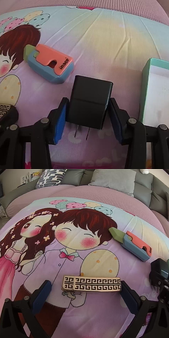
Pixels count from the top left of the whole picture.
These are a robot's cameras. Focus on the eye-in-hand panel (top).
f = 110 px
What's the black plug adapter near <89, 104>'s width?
Roughly 1.5 inches
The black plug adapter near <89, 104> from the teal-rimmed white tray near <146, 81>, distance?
Roughly 2.7 inches
